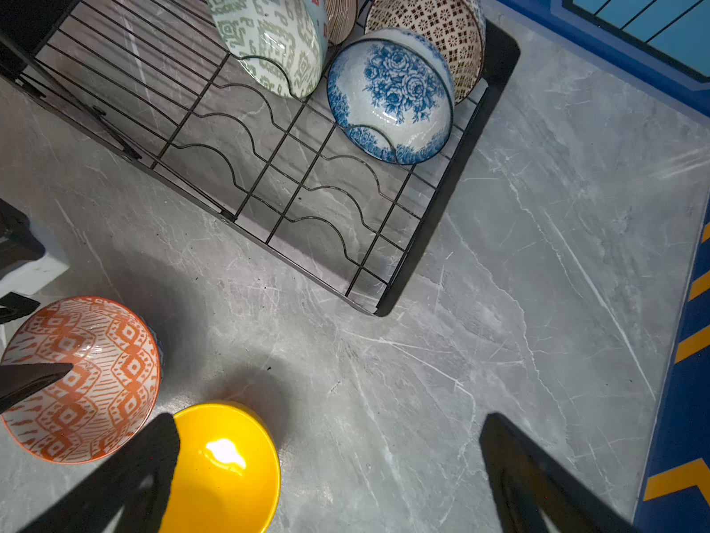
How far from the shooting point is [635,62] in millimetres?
410

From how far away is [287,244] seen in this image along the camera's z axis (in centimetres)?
30.5

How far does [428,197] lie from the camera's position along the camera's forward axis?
33.5 centimetres

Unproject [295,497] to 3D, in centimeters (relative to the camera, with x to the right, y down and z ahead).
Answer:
(-5.8, 20.6, 28.8)

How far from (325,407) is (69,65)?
41.8cm

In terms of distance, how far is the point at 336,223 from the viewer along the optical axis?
1.034 ft

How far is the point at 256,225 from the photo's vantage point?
0.301 metres

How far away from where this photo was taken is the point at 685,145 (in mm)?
404

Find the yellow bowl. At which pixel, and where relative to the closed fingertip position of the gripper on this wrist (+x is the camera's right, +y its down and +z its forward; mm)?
(223, 466), offset (-112, 121, 172)

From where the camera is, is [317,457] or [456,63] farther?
[317,457]

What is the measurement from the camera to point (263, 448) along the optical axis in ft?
0.808

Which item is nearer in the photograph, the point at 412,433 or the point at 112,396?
the point at 112,396

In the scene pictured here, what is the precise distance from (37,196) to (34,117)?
0.251 ft

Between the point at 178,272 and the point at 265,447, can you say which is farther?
the point at 178,272

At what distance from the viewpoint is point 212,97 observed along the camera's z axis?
305mm

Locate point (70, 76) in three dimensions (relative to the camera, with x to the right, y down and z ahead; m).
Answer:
(-0.291, -0.182, 0.281)

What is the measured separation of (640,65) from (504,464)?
549 mm

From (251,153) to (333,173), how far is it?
0.292 feet
